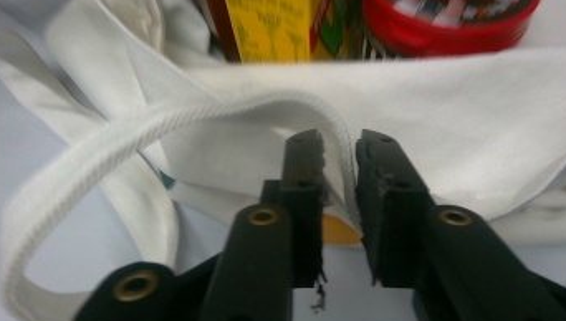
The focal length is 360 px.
Along the camera's viewing axis, the handle strap near [181, 114] is 8.9 cm out.
Comparing point [70, 60] and point [401, 240], the smaller distance from the camera belongs to point [401, 240].
In this image, the depth of point [340, 298] is roughly 14.7 cm.
